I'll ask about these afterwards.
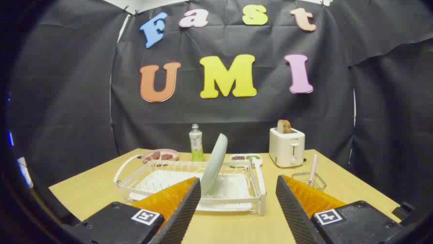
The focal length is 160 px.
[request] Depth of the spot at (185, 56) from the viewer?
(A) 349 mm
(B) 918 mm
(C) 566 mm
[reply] (B)
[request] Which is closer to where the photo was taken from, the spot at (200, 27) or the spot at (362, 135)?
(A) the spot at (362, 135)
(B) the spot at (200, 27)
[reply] (A)
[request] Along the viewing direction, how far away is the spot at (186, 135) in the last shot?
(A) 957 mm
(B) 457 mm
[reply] (A)
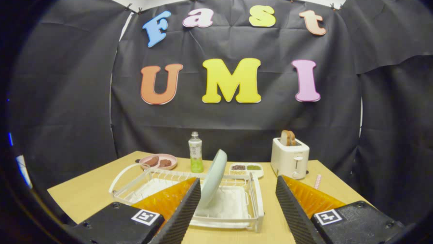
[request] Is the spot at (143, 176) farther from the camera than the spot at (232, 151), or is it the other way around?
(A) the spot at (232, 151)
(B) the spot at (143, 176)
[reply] (A)
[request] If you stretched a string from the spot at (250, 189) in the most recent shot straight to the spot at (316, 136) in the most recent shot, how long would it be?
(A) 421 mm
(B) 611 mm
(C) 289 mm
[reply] (B)
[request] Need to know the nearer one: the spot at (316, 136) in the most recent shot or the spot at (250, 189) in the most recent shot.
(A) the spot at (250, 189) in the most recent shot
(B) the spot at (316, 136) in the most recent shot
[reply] (A)
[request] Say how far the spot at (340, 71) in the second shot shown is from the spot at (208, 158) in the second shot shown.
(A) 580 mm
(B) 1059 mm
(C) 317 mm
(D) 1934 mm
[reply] (B)
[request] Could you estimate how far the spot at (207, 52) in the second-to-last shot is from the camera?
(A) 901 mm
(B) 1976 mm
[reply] (A)
